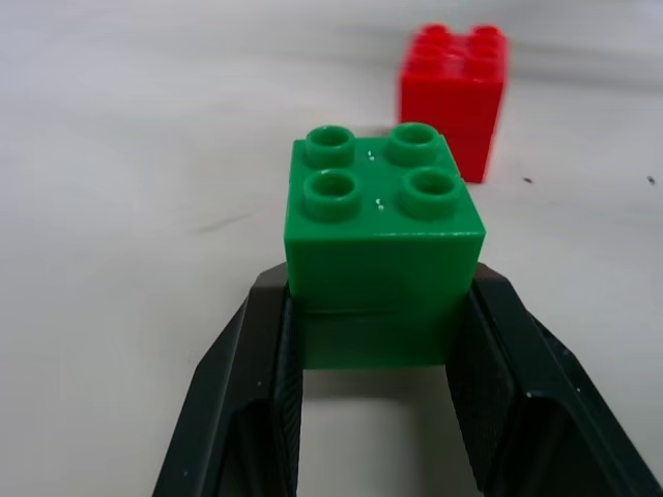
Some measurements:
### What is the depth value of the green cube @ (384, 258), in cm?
6.9 centimeters.

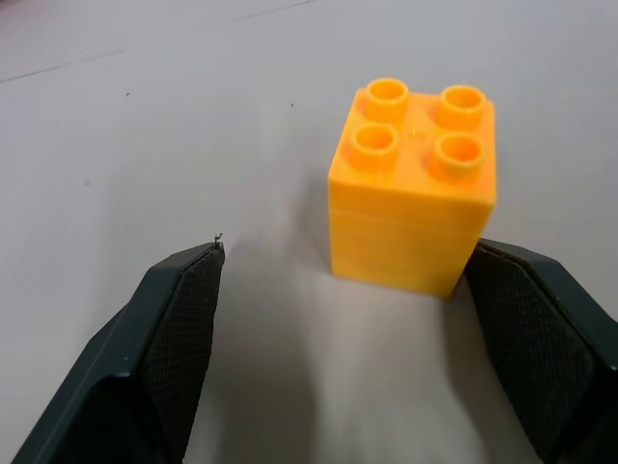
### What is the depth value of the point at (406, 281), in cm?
10.0 centimeters.

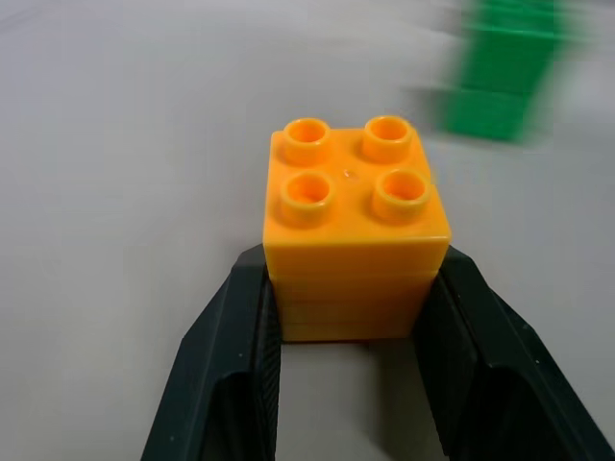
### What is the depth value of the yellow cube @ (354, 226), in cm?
6.7 centimeters.

